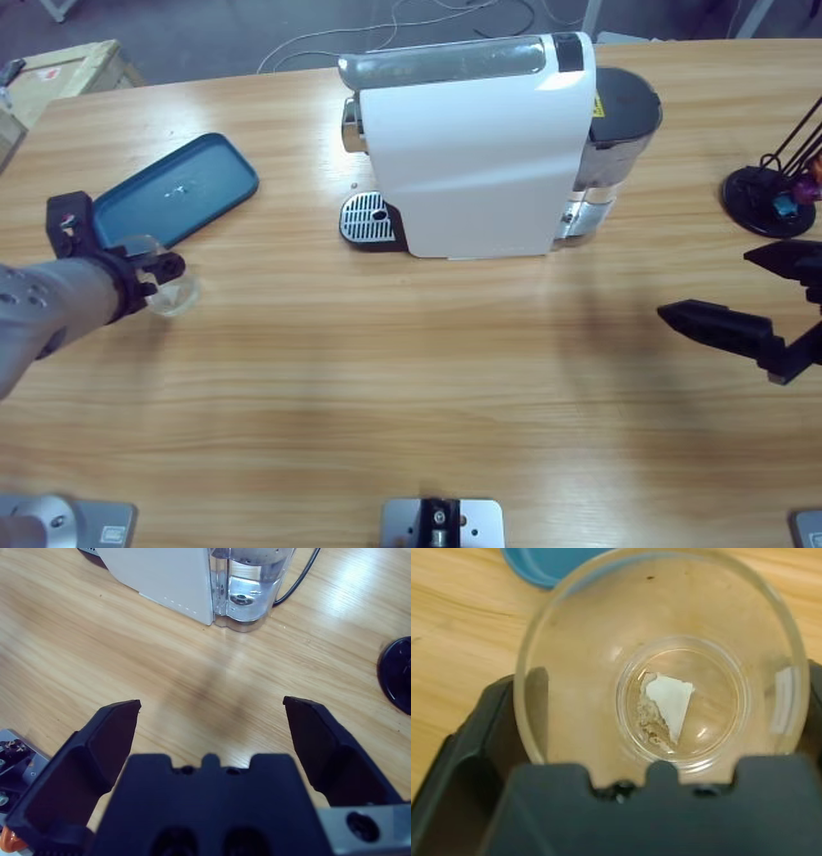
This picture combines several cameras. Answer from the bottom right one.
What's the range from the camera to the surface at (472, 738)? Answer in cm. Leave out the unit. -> 8.8
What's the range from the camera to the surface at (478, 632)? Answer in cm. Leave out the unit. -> 19.5
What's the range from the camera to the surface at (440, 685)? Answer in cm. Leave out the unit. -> 20.0
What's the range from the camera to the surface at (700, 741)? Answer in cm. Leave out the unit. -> 14.8
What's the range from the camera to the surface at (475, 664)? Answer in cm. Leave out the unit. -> 19.4
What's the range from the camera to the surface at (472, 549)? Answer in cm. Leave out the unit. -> 19.9
